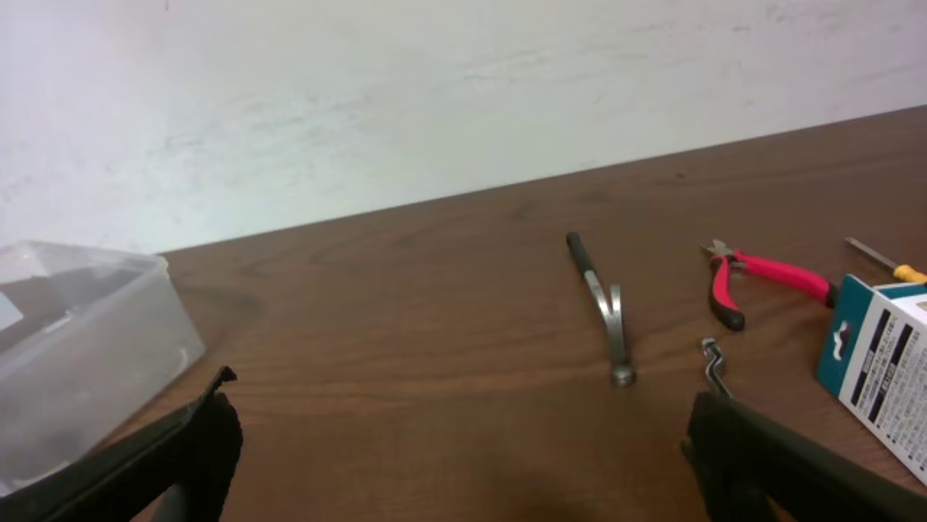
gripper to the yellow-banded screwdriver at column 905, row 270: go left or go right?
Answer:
right
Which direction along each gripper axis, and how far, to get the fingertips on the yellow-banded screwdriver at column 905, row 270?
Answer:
right by 30.0 cm, down by 6.6 cm and forward by 21.3 cm
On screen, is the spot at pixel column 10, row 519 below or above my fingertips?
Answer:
below
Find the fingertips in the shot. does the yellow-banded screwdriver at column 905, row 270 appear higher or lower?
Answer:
higher
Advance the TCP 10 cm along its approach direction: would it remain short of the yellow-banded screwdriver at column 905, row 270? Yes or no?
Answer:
yes
